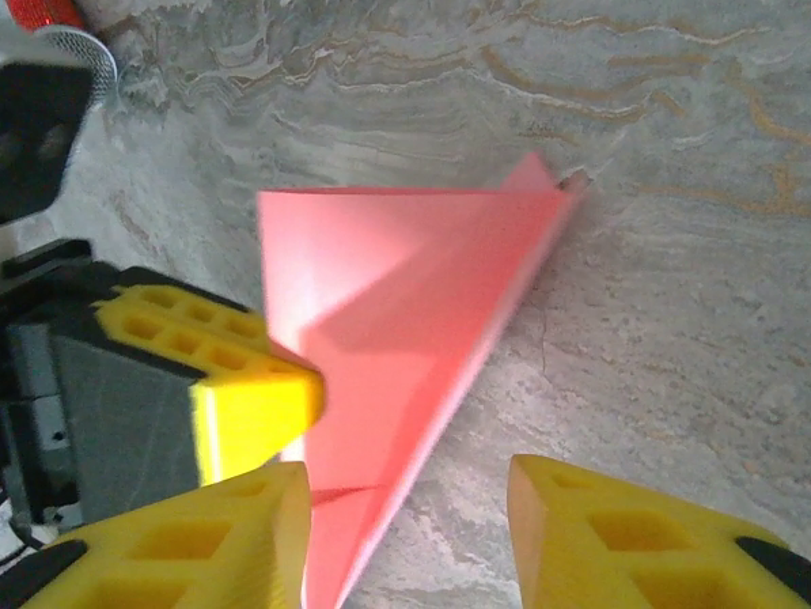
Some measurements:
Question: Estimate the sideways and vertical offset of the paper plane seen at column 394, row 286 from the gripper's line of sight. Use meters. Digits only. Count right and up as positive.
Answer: (-0.003, +0.010)

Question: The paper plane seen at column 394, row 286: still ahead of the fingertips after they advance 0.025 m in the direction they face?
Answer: Yes

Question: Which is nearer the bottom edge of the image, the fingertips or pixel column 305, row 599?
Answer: Pixel column 305, row 599

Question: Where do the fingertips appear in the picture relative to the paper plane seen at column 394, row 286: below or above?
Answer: Below

